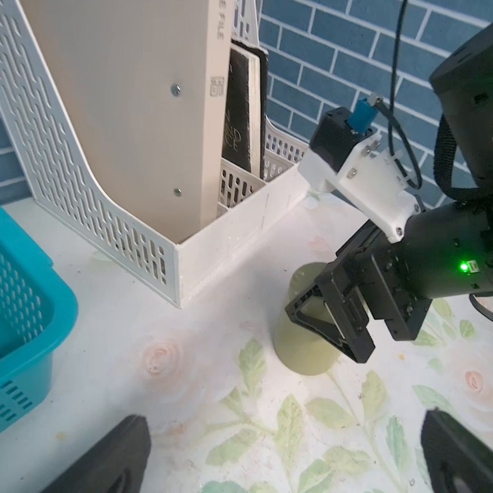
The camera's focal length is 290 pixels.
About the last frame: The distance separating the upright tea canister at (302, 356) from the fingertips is 19.7 cm.
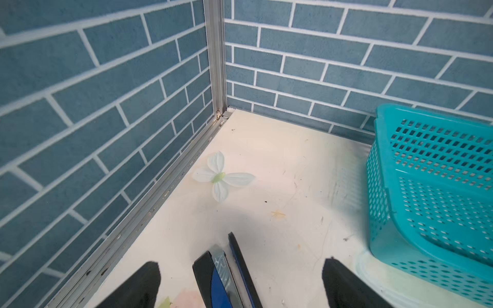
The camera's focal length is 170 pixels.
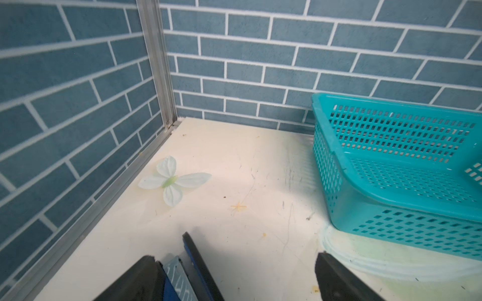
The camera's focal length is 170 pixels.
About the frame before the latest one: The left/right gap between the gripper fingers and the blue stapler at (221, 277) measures 2.4 cm to the left.
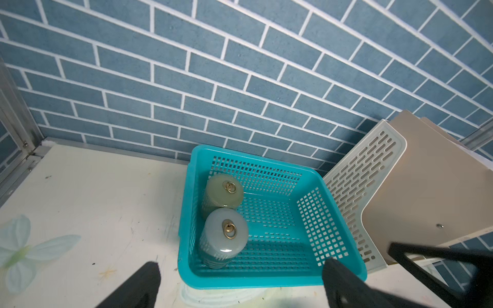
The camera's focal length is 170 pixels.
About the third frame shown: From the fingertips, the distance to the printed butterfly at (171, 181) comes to 22.3 cm.
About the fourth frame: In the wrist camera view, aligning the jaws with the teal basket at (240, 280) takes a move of 0.1 cm to the left and 15.9 cm down.
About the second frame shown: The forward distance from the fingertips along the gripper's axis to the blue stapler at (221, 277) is 7.1 cm.
